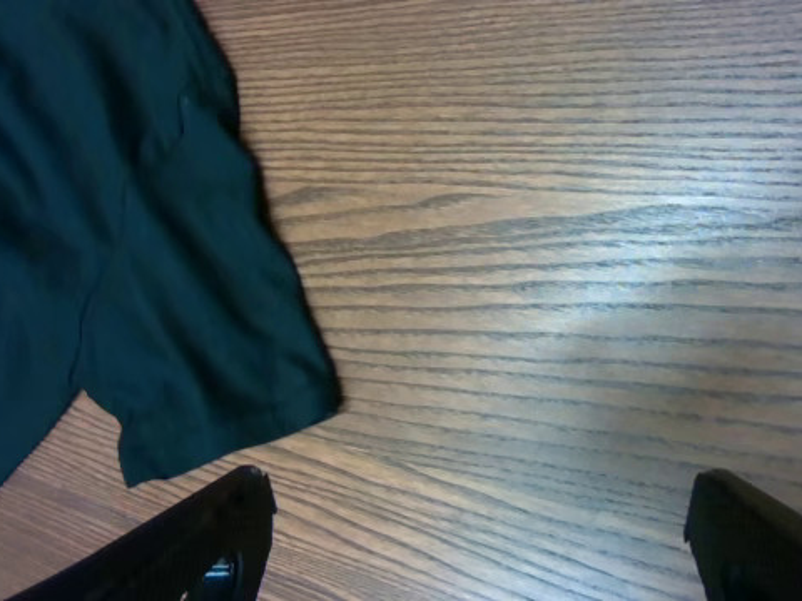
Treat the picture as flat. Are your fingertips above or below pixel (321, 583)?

above

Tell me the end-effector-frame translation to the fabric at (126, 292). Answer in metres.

left 0.197, down 0.050, forward 0.199

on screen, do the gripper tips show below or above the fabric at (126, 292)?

below

